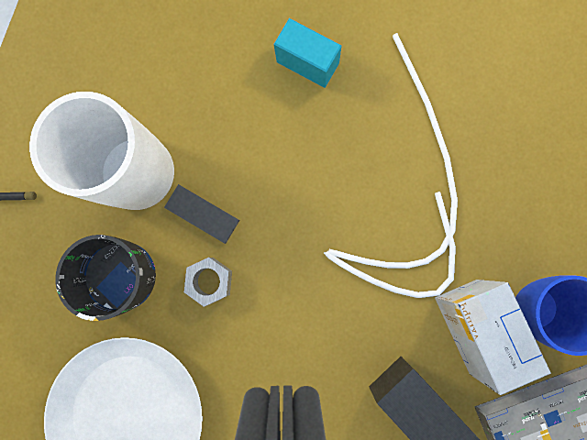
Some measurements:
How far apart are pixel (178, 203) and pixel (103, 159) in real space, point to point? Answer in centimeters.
8.5 cm.
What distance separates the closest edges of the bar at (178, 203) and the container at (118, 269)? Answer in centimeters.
4.3 cm.
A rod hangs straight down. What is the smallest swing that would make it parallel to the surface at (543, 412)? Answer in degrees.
90 degrees.
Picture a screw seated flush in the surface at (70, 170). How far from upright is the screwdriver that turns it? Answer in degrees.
89 degrees.
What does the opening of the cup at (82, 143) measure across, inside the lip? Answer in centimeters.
6.9 cm.
